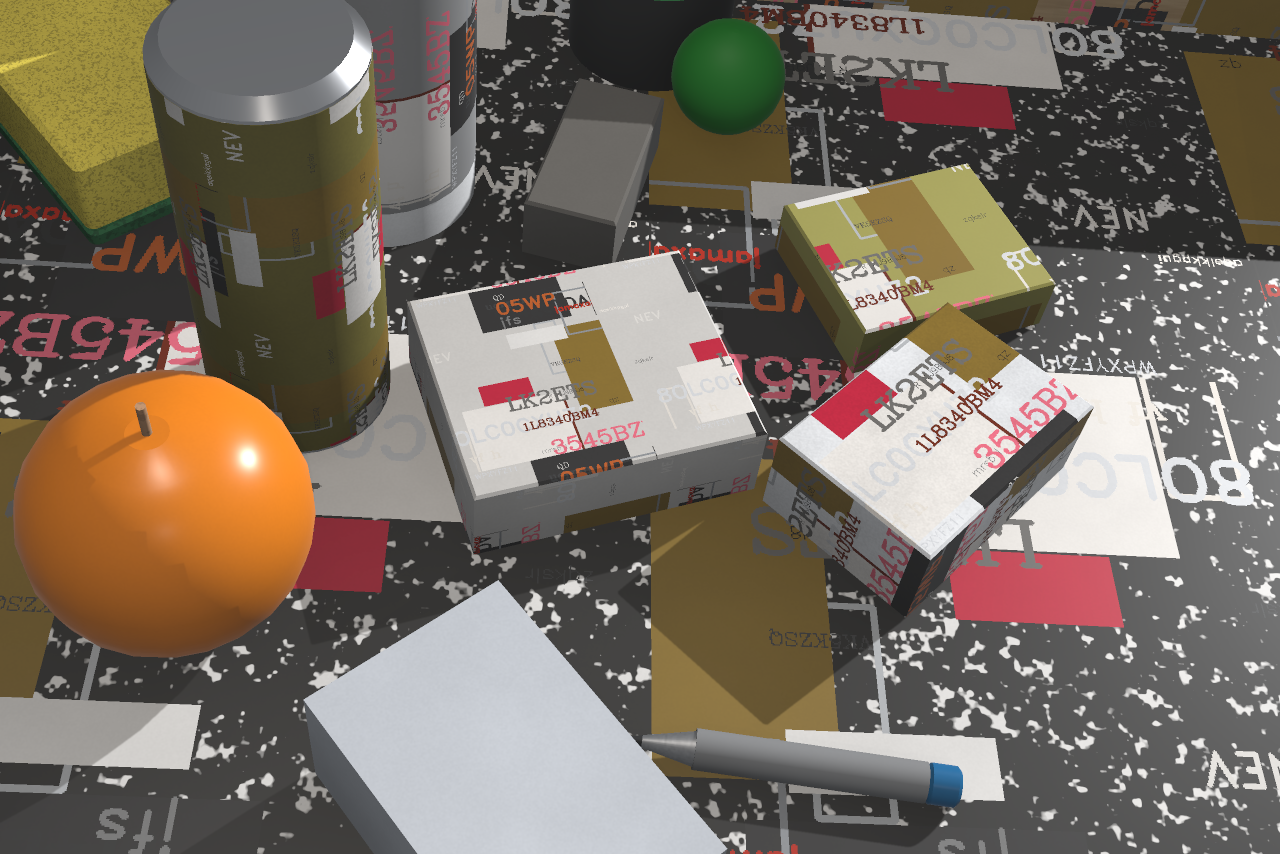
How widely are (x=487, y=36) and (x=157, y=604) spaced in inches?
11.31

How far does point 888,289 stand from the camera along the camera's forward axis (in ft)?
1.621

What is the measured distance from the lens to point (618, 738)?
370 millimetres

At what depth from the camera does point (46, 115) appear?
0.488 m

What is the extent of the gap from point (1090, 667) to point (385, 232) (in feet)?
0.836

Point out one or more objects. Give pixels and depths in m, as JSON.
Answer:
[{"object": "block", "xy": [592, 175], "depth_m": 0.509}]

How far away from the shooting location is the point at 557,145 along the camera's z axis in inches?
20.32

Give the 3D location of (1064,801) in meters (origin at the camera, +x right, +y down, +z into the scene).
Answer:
(0.112, 0.099, 0.414)

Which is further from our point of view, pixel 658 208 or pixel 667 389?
pixel 658 208

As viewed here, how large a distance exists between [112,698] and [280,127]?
157 millimetres

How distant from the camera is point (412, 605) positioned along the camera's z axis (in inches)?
17.04

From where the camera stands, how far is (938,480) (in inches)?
17.17

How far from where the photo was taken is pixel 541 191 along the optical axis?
502 millimetres

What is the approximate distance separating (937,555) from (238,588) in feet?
0.598

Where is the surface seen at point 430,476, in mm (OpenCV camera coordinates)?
(-61, 14, 460)

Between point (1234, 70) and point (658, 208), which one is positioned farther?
point (1234, 70)

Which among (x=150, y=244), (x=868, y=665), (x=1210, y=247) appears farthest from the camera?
(x=1210, y=247)

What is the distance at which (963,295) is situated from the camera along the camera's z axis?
0.495m
